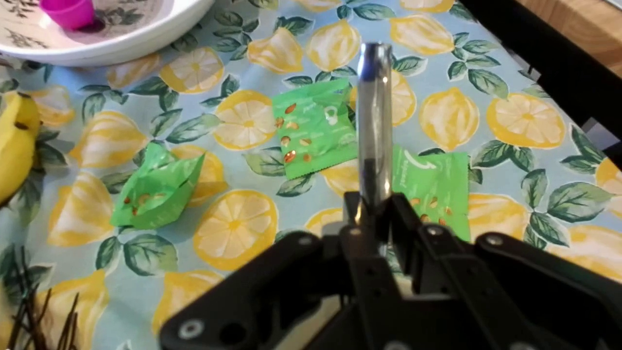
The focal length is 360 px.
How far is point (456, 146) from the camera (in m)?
0.365
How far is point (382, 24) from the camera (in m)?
0.467
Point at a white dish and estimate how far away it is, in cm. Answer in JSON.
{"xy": [131, 50], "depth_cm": 39.2}
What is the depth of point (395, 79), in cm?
41.3
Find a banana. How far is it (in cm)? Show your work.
Location: (17, 146)
Endpoints: (20, 93), (20, 185)
Apparent span = 185 - 93 = 92 px
True span ≈ 8.8 cm
Distance = focal length * true span / apparent span = 360 * 8.8 / 92 = 34.4 cm
